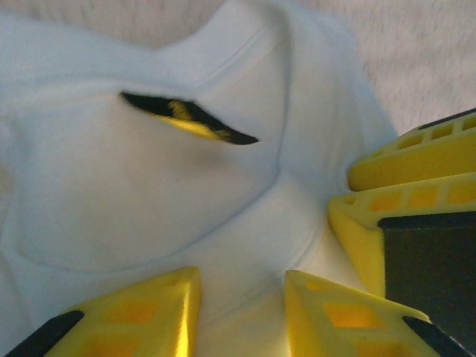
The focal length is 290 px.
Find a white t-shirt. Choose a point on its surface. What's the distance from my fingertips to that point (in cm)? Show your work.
Where the fingertips would meet: at (241, 284), depth ≈ 9.3 cm
White t-shirt: at (120, 198), depth ≈ 9.4 cm
Ahead = object depth - fingertip depth = 9.4 - 9.3 = 0.1 cm
Right of the fingertips ≈ -4.0 cm
Down from the fingertips ≈ -2.7 cm
Distance = sqrt(ahead^2 + right^2 + down^2) = sqrt(0.1^2 + (-4.0)^2 + (-2.7)^2) = 4.8 cm
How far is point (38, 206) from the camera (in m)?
0.09
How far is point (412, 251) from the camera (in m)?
0.08
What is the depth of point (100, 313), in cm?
6.4
